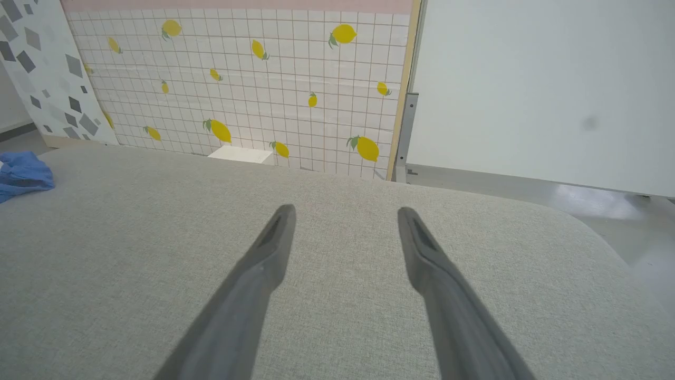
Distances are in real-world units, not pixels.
What distance is there between the spot at pixel (x=580, y=302) and the spot at pixel (x=325, y=217)? No need to be exact.
=> 0.29 m.
So how far away from us is the spot at pixel (x=541, y=188) in this picture? No need to be exact.
=> 1.06 m.
Compare the spot at pixel (x=510, y=207) with the spot at pixel (x=111, y=216): which one is closer to the camera?
=> The spot at pixel (x=111, y=216).
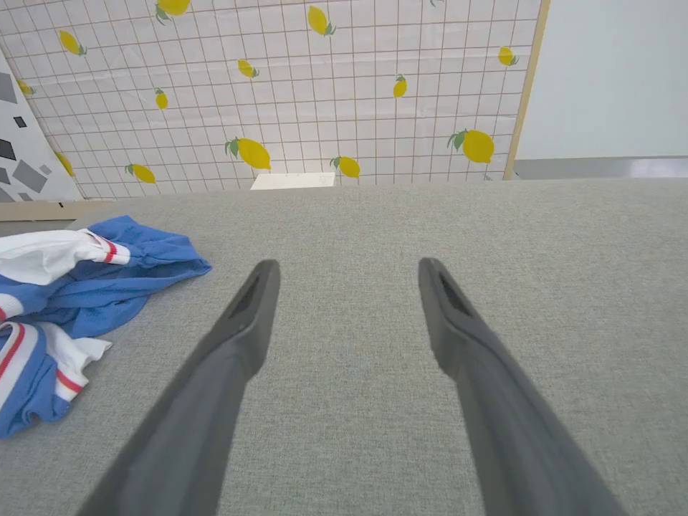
What distance is there between the garment at (x=57, y=302) and the spot at pixel (x=249, y=109)? No need to be exact.
=> 0.72 m.
So how far away from us is the spot at pixel (x=99, y=233) in this picture? No need to be exact.
=> 0.30 m.
Compare the spot at pixel (x=249, y=109) with the garment at (x=57, y=302): which one is closer to the camera?
=> The garment at (x=57, y=302).
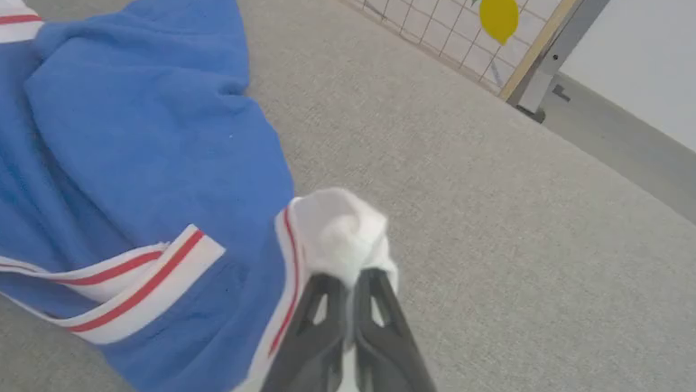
What distance is there between the garment at (x=114, y=145) and the spot at pixel (x=592, y=281)? No need to be exact.
=> 0.32 m.
So how far away from us is the garment at (x=114, y=145) in this picture? No need to be exact.
=> 0.24 m.
Compare the spot at pixel (x=448, y=373) with the spot at pixel (x=659, y=90): which one is closer to the camera?
=> The spot at pixel (x=448, y=373).
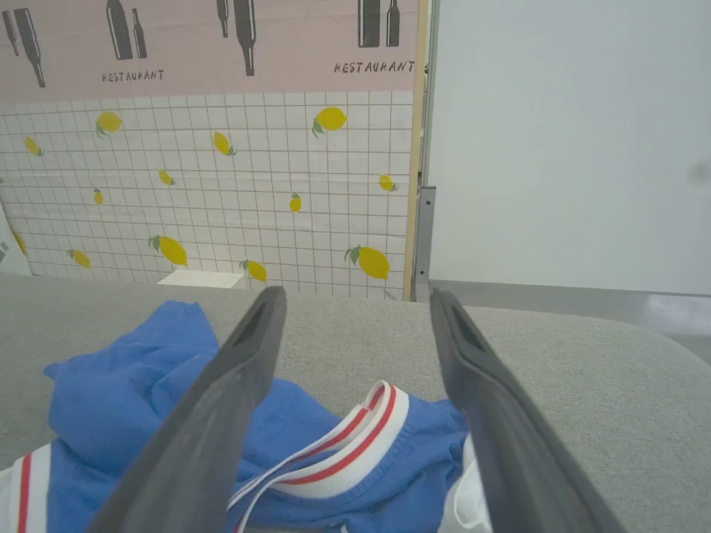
What distance is there between the spot at pixel (x=476, y=119) and the floor at (x=686, y=307)? No need to be exact.
=> 0.84 m.
So how far away from us is the spot at pixel (x=476, y=119) in this picture? No need to be exact.
=> 0.95 m.
Compare the spot at pixel (x=595, y=346) with the floor at (x=686, y=307): which one is closer to the camera?
=> The spot at pixel (x=595, y=346).
